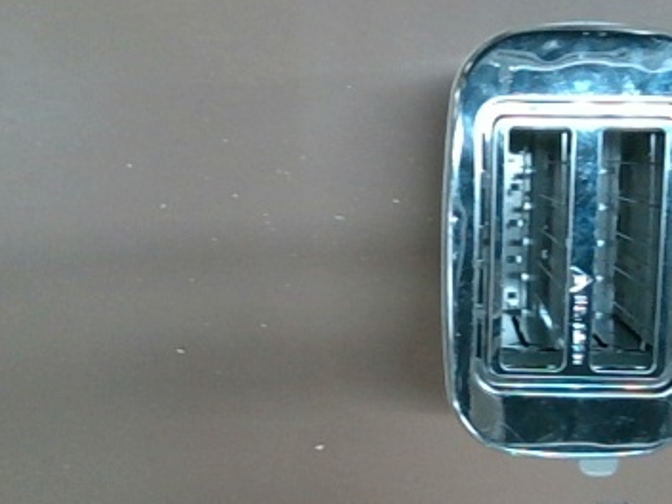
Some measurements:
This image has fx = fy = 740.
> What distance separates the toaster at x=583, y=249 from the camera?
around 407 millimeters
> What distance separates the surface at x=447, y=73 from the camera?
around 574 millimeters
> What distance separates the surface at x=566, y=268 from the camera?
around 413 millimeters
> What distance separates the surface at x=413, y=388 from the camera?
around 610 millimeters
> What distance separates the surface at x=56, y=134 from the camera?
around 628 millimeters
